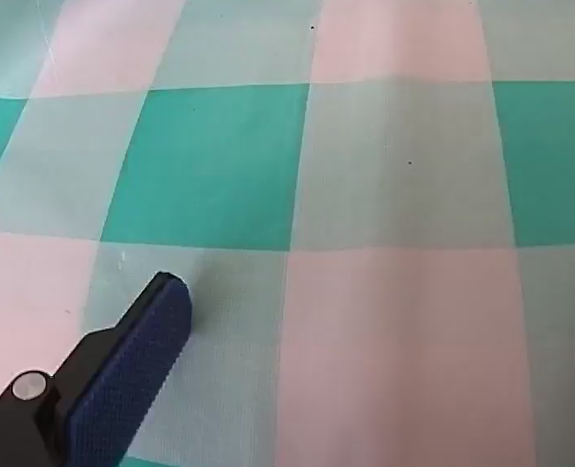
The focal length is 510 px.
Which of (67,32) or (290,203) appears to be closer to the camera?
(290,203)

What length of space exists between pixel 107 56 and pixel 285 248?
0.356ft

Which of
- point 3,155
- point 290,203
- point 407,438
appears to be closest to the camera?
point 407,438

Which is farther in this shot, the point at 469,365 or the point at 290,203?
the point at 290,203

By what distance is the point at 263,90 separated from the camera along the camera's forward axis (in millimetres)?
154

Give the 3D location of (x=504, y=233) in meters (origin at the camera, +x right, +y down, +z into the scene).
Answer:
(0.054, 0.001, 0.118)

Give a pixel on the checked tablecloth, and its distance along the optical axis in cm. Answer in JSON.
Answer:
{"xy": [404, 58], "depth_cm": 14.9}

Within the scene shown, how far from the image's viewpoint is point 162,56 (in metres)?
0.170

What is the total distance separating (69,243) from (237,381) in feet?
0.216

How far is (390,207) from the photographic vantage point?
12.8cm

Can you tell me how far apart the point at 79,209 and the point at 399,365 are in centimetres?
10.2

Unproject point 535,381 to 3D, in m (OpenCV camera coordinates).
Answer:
(0.053, 0.036, 0.102)

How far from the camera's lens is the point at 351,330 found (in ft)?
0.382

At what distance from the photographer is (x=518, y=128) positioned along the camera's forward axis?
0.428ft

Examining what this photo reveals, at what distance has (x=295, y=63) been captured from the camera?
15.7 centimetres

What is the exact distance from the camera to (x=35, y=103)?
173 mm

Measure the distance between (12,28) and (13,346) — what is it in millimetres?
117

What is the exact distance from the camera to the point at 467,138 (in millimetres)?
132
